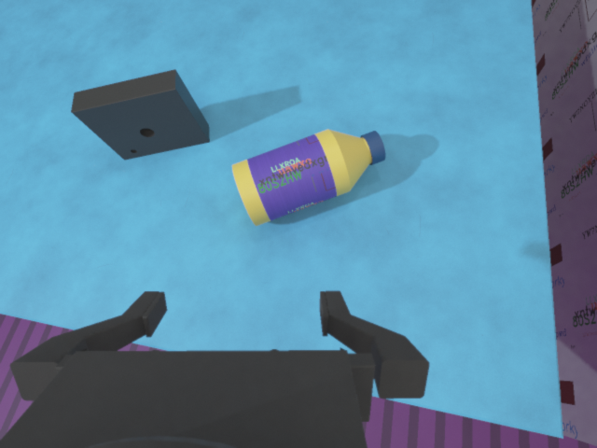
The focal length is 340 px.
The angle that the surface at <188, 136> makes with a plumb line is 0 degrees.
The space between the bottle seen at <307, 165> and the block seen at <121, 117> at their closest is 7.7 centimetres.
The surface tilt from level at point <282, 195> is 53 degrees.
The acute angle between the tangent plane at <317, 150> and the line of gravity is 87 degrees.
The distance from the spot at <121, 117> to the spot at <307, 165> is 20.0 centimetres.
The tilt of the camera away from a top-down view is 24 degrees.
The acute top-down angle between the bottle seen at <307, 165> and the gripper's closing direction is 18 degrees.
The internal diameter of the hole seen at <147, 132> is 1.5 centimetres.
